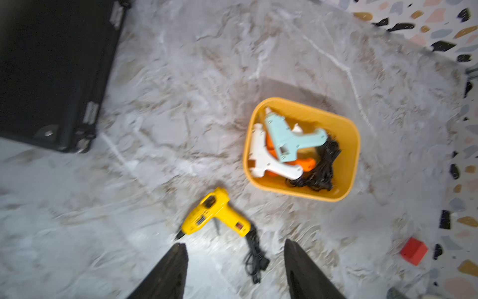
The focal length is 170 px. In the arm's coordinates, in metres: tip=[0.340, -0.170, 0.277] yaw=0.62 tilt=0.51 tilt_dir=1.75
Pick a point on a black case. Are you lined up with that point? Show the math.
Black case: pixel (51, 72)
Going straight down, the gripper lands at: (207, 180)
Error right in the picture ≈ -0.228 m
Error up in the picture ≈ 0.166 m
Picture right, in the arm's axes = (cos(yaw), sin(yaw)) = (cos(0.62), sin(0.62)) = (0.814, 0.581)
Picture up, in the arm's axes = (-sin(yaw), cos(yaw)) = (-0.581, 0.814)
Move = error right * picture right + error up * picture up = -0.228 * (0.814, 0.581) + 0.166 * (-0.581, 0.814) = (-0.282, 0.003) m
New position = tip + move = (0.340, -0.170) + (-0.282, 0.003) = (0.058, -0.167) m
Length of the move = sqrt((-0.282)^2 + 0.003^2) = 0.282 m
Lined up (within 0.02 m)? 0.282 >= 0.02, so no
